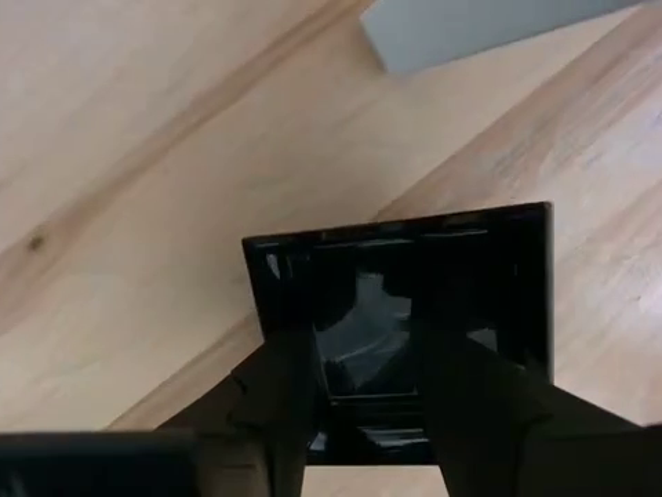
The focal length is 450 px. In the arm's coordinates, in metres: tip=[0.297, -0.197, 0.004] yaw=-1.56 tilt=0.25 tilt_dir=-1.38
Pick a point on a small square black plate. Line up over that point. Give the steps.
Small square black plate: pixel (486, 282)
Where the gripper would land: (356, 330)
Error right in the image ≈ 0.022 m
Error up in the image ≈ 0.017 m
Image right, in the arm's axes = (cos(yaw), sin(yaw)) = (cos(-1.56), sin(-1.56)) = (0.011, -1.000)
Image up, in the arm's axes = (-sin(yaw), cos(yaw)) = (1.000, 0.011)
Move = error right × image right + error up × image up = 0.022 × (0.011, -1.000) + 0.017 × (1.000, 0.011) = (0.017, -0.022) m
New position = tip + move = (0.297, -0.197) + (0.017, -0.022) = (0.314, -0.219) m
Distance to move = √(0.017² + (-0.022)²) = 0.028 m
Already lined up (within 0.02 m)? 0.028 ≥ 0.02, so no
